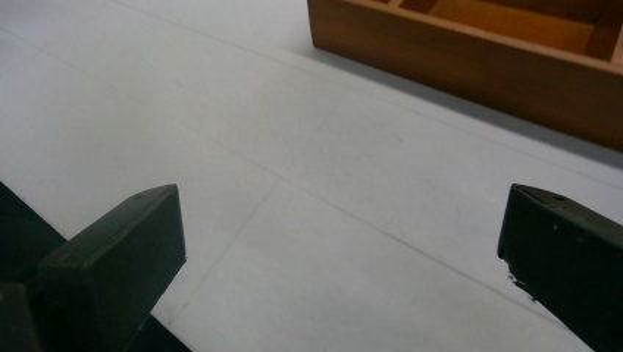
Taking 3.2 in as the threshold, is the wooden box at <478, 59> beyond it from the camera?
Yes

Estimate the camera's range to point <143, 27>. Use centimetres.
Roughly 32.0 cm

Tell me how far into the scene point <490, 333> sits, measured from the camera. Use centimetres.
Roughly 15.6 cm

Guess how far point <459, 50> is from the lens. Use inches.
Roughly 8.0 in

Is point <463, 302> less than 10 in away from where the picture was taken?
Yes

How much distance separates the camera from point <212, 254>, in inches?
Roughly 7.6 in

